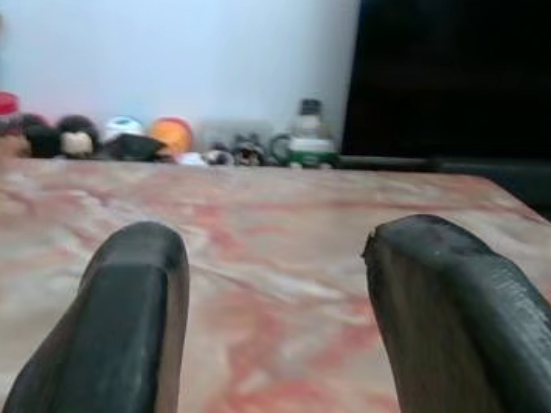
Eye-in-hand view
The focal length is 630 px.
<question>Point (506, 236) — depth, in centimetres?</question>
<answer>The camera sees point (506, 236) at a depth of 73.0 cm.</answer>
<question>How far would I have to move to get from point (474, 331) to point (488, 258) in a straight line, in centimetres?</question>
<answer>Point (488, 258) lies at a distance from point (474, 331) of about 1.3 cm.</answer>
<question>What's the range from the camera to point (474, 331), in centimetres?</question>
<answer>Measured from the camera, point (474, 331) is 7.0 cm away.</answer>
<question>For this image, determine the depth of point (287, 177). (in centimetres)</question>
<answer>The z-distance from the camera to point (287, 177) is 88.5 cm.</answer>
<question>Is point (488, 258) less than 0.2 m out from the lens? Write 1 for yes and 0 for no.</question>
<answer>1</answer>
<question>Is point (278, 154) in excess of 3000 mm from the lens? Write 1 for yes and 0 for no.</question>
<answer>0</answer>
